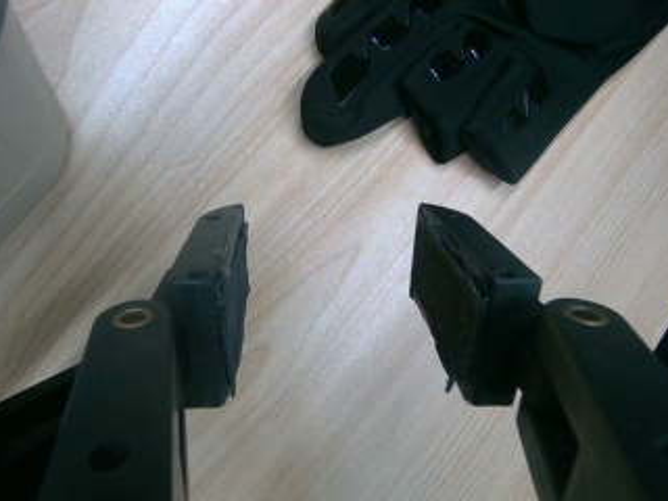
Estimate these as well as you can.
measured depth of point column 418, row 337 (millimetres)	170
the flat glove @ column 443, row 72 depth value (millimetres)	170
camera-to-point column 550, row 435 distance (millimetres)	71
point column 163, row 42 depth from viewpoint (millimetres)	156
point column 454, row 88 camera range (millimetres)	171
